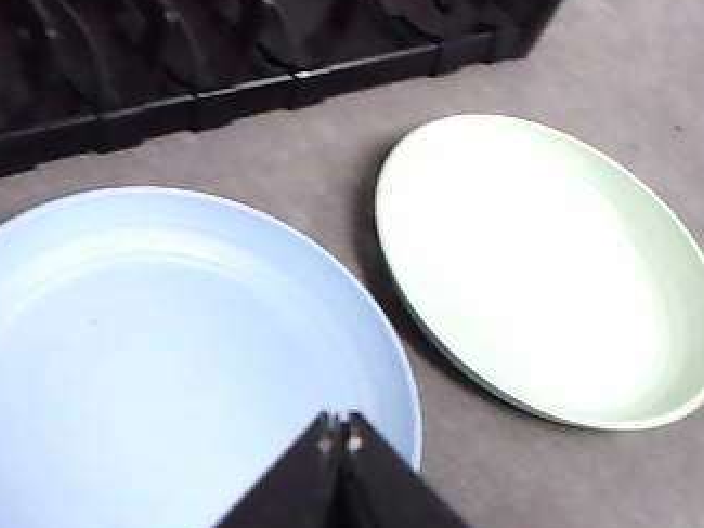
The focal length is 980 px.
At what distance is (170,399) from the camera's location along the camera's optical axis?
0.402 metres

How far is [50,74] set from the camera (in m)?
0.419

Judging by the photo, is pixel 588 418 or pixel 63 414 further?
pixel 588 418

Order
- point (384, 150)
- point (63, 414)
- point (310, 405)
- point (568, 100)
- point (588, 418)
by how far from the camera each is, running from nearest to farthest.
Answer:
1. point (63, 414)
2. point (310, 405)
3. point (588, 418)
4. point (384, 150)
5. point (568, 100)

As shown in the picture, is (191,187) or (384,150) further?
(384,150)

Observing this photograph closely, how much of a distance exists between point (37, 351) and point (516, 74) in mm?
372

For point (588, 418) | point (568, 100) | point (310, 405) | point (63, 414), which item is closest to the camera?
point (63, 414)

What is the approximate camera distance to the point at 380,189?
19.63 inches

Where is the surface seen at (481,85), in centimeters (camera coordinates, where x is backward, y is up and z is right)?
(-61.5, 11.2, 8.1)

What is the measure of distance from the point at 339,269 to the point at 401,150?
10.5 cm

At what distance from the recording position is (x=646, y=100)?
672 millimetres

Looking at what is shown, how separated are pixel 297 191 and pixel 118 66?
10.8 centimetres

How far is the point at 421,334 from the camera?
1.553 feet

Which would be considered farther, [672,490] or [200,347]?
[672,490]

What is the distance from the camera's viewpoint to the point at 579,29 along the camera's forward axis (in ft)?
2.295

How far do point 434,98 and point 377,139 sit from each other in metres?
0.061

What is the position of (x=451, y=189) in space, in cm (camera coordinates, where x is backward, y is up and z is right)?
(-53.8, 4.1, 5.5)

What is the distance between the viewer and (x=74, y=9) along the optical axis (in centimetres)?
50.2

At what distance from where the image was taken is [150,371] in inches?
16.05

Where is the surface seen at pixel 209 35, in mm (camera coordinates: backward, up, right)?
(-518, 121, -76)

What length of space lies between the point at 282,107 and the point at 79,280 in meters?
0.166

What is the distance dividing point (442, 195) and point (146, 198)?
0.174m

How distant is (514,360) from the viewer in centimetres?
48.0
